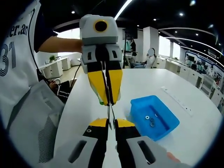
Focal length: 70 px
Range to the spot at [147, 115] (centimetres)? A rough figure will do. ~24 cm.
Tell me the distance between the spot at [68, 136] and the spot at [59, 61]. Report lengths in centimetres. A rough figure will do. ~343 cm.
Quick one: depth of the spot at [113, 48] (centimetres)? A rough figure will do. ~14 cm.
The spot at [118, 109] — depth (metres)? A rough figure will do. ~0.29 m.
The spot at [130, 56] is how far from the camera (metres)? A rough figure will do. ~2.10 m.
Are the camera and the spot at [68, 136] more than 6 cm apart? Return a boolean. True
